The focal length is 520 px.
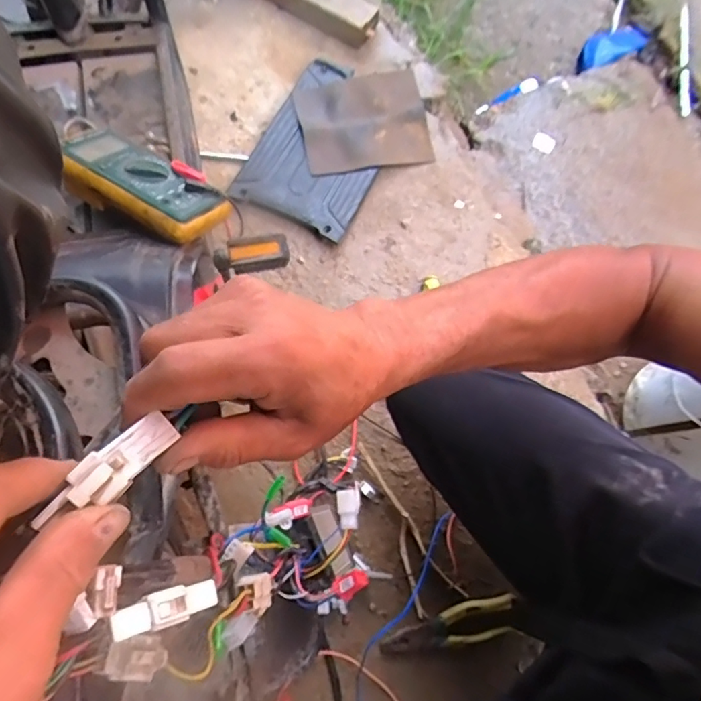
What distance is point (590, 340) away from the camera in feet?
1.151

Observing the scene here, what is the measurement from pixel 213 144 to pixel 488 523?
0.825 m

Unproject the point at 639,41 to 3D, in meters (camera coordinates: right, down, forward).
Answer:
(0.719, -0.769, 1.286)

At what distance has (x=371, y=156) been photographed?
990mm

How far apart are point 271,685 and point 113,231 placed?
1.671ft

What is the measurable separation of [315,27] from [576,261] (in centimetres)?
100.6

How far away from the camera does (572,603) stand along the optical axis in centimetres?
48.4

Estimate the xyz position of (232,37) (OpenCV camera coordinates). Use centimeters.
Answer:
(-24.3, -64.4, 106.0)

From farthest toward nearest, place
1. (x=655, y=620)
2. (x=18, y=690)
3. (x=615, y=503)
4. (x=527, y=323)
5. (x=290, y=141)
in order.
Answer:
(x=290, y=141) > (x=615, y=503) > (x=655, y=620) > (x=527, y=323) > (x=18, y=690)

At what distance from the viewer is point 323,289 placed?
0.890 metres

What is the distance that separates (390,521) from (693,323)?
1.852 ft

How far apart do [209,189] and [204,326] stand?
38.6 cm

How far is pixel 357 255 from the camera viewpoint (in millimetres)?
912

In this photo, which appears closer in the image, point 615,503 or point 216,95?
point 615,503

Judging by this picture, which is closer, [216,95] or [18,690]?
[18,690]

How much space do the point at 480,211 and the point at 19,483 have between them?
0.907 metres

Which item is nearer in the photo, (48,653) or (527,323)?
(48,653)

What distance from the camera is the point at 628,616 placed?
0.450 metres

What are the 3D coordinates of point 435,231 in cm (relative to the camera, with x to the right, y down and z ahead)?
(15.5, -21.5, 93.3)

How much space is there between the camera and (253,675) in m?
0.484

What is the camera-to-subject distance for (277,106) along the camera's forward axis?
102.5 cm

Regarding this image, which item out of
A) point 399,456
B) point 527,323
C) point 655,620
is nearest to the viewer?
point 527,323

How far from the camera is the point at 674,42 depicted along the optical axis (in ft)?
4.424
